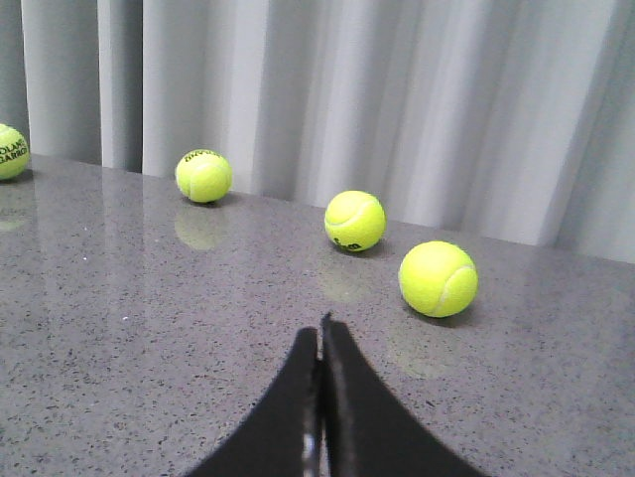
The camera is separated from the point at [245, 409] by 302 mm.
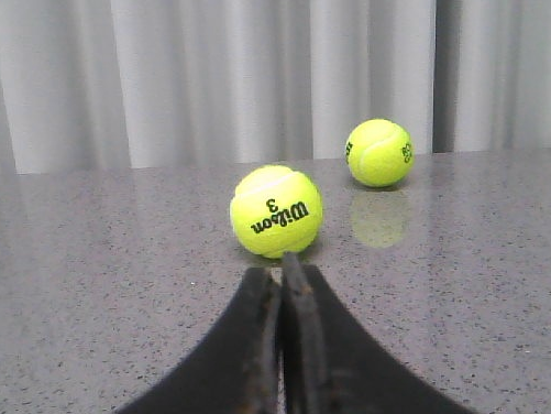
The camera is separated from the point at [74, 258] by 434 mm.
